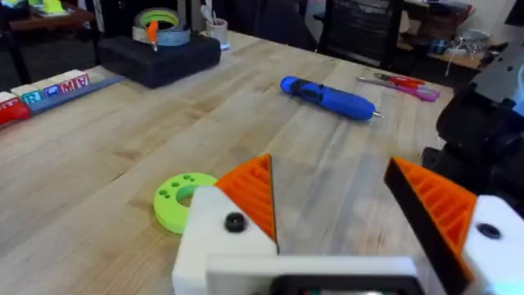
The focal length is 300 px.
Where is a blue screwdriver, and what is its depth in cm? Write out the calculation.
Pixel: (328, 97)
Edge pixels: (280, 84), (382, 115)
Apparent size = √((382 - 280)² + (115 - 84)²) = 107 px
Real size ≈ 22.7 cm
Depth = focal length × real size / apparent size = 300 × 22.7 / 107 = 63.6 cm
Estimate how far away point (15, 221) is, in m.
0.327
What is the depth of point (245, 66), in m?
0.776
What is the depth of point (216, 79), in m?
0.692
